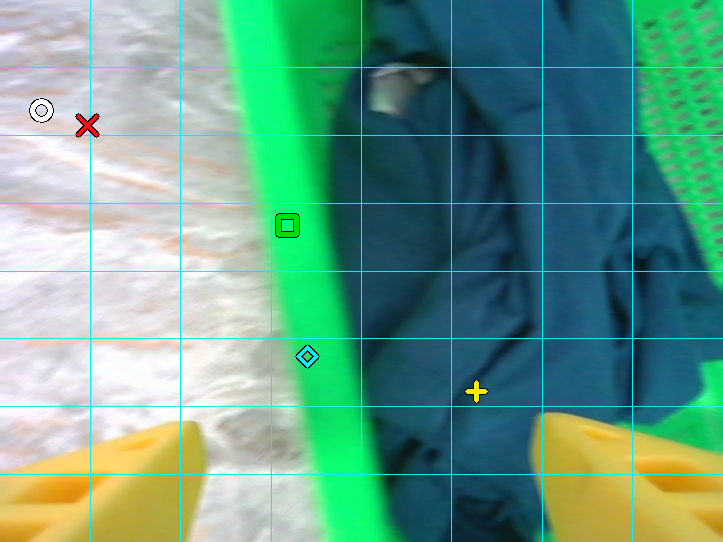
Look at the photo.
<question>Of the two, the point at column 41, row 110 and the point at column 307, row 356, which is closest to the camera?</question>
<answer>The point at column 307, row 356 is the nearer one.</answer>
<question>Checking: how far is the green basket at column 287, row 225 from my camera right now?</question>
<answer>It's roughly 11.7 cm from the lens.</answer>
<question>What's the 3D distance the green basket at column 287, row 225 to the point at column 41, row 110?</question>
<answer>About 16.5 cm, straight-line.</answer>
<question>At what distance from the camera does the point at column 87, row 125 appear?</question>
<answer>Roughly 20.4 cm from the viewpoint.</answer>
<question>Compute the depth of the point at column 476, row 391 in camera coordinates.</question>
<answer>I'd estimate 16.7 cm.</answer>
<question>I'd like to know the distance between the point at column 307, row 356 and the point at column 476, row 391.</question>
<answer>About 8.2 cm.</answer>
